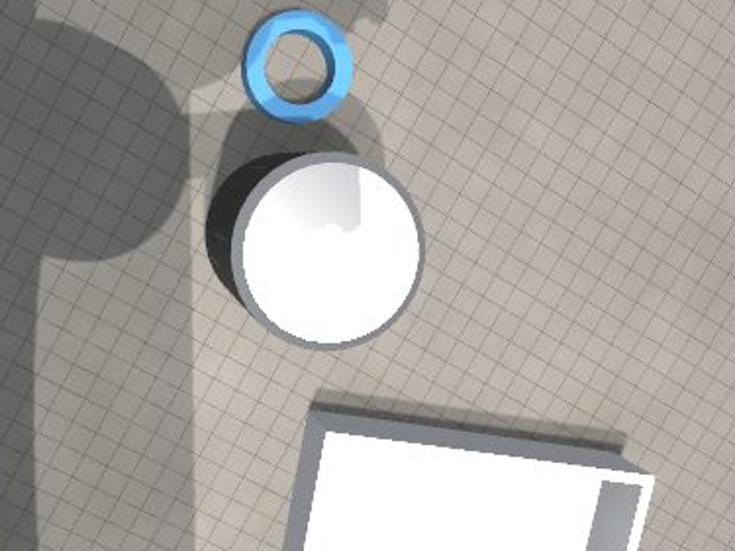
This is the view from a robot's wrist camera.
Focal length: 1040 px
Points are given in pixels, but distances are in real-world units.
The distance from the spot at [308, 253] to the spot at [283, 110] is 106 millimeters.
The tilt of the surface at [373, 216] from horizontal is 0°.
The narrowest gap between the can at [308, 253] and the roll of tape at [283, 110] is 13 millimeters.
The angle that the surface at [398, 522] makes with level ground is 0°.
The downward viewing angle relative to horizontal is 75°.
